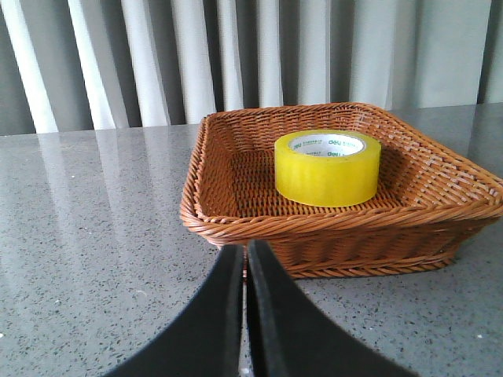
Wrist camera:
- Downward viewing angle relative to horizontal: 25 deg
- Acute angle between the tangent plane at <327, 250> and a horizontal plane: 63 deg
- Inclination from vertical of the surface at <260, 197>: 89 deg
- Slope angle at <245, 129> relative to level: 73 deg
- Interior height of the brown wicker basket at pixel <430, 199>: 6 cm
